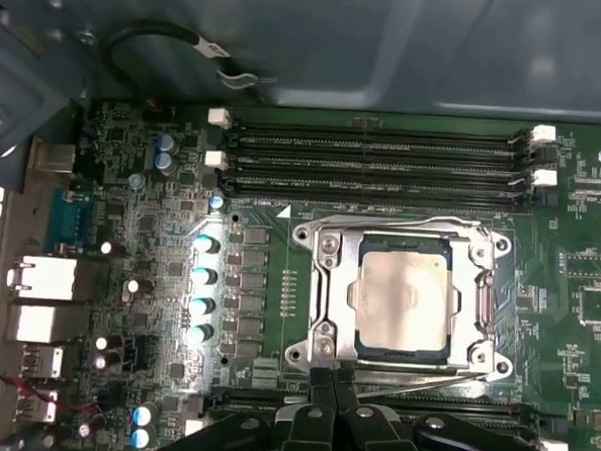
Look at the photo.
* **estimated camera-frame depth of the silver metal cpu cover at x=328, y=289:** 18 centimeters.
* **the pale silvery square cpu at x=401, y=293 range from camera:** 18 centimeters.
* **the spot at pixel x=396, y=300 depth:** 18 centimeters.
